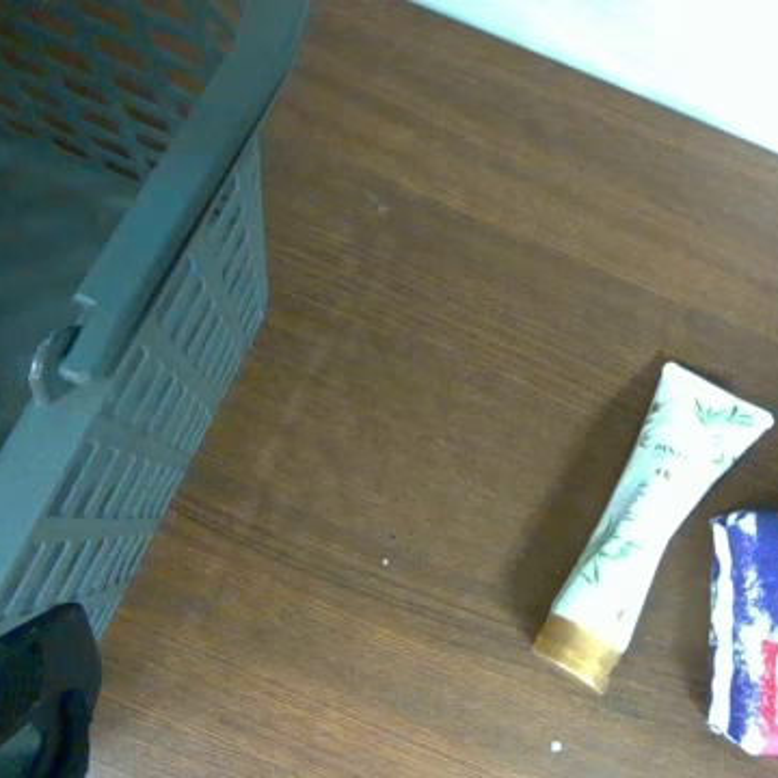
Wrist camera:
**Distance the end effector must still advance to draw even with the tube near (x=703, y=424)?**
Around 32.9cm.

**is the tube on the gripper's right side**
Yes.

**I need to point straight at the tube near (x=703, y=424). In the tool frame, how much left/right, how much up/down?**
Right 16.4cm, down 14.7cm.

